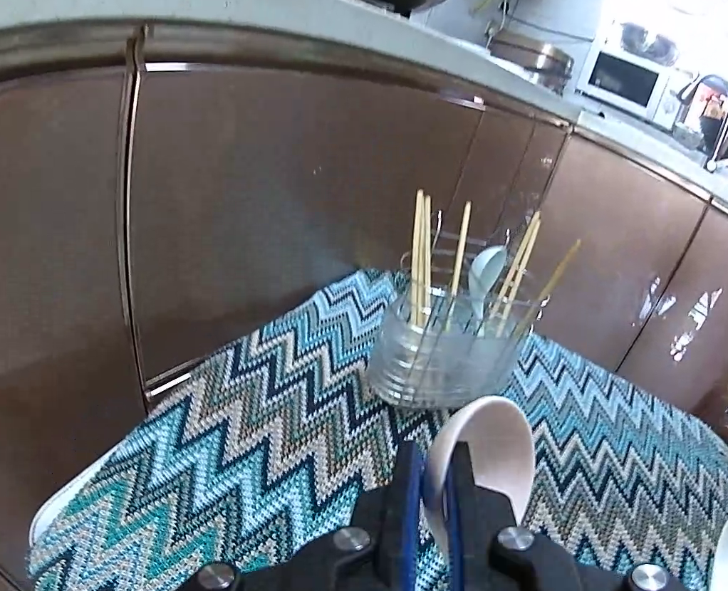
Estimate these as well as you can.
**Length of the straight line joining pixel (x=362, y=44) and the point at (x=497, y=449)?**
around 16.1 inches

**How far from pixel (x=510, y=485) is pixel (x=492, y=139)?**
around 29.2 inches

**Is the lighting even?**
No, the upper right is overexposed while the cabinets on the left are much darker.

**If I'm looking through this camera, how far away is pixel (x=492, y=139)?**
around 29.5 inches

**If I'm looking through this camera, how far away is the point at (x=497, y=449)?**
around 4.8 inches

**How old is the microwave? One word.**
Unknown

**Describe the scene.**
A black gripper holds a pale, rounded object above a surface covered with a zigzag-patterned cloth. A clear container holding chopsticks and a light-colored spoon stands on the cloth. Behind it are brown cabinets and a counter with a white microwave.

